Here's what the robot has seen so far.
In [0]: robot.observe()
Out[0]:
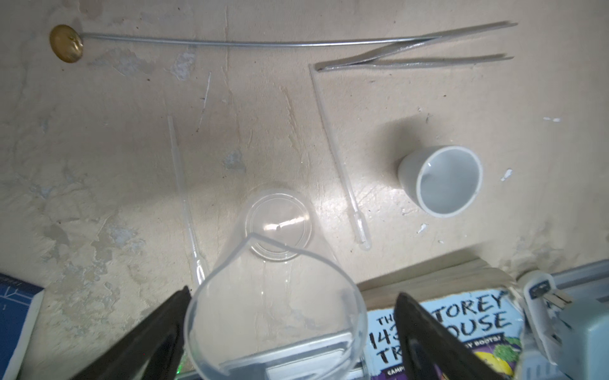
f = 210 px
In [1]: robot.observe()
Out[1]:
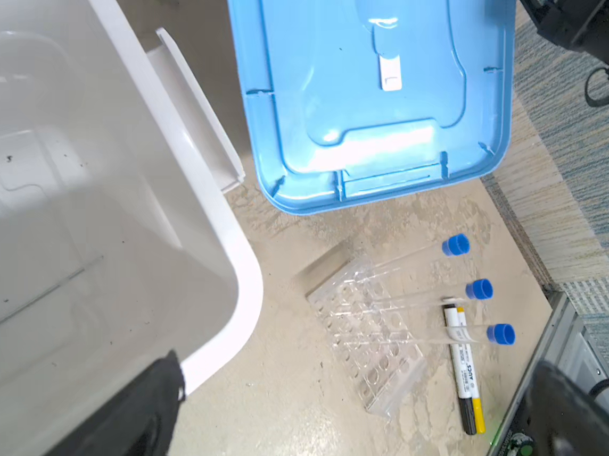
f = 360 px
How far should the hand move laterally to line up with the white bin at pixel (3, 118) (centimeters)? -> 26.6 centimetres to the left.
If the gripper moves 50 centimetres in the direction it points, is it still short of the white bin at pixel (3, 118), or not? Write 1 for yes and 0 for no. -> 0
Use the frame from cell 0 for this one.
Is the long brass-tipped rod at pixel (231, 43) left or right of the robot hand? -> Left.
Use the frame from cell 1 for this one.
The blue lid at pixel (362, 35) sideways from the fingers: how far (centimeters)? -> 1.0 centimetres to the right.
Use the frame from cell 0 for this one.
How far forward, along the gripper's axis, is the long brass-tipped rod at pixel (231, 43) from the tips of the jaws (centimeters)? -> 10.7 centimetres.
